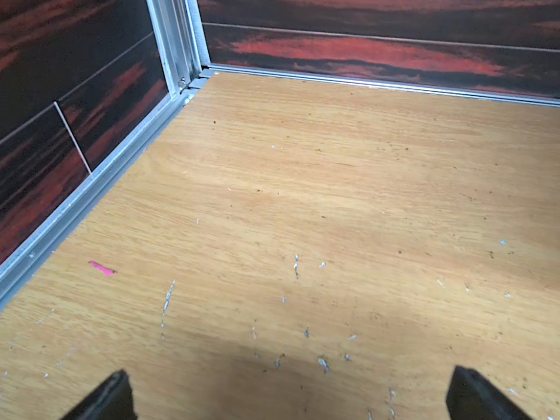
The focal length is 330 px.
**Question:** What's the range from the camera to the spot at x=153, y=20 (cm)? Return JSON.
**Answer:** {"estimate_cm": 39.3}

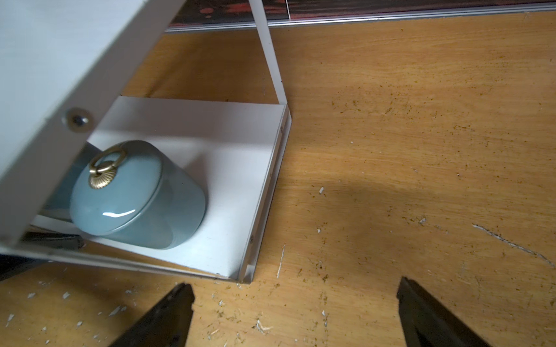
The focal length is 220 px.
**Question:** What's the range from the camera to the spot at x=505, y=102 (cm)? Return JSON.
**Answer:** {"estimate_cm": 25.3}

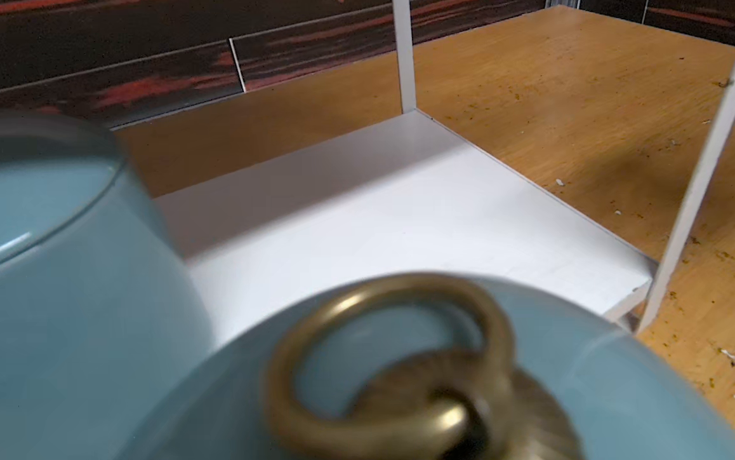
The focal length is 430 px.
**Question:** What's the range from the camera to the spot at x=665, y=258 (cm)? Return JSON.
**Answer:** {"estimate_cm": 15.4}

